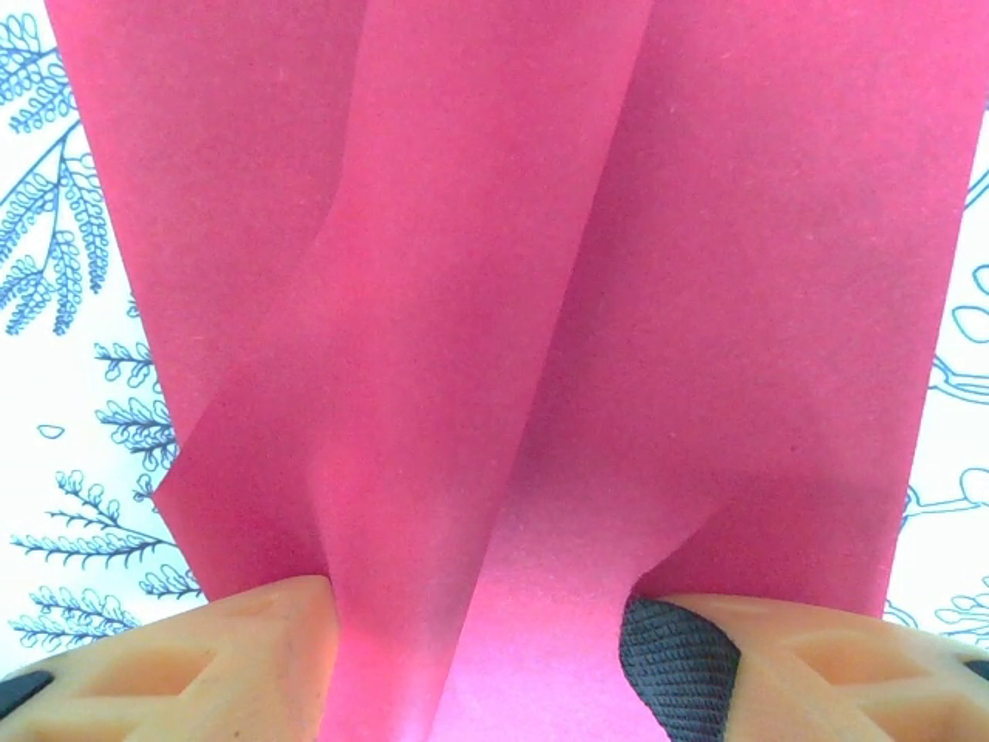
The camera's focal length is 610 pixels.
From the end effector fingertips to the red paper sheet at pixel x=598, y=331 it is five centimetres.
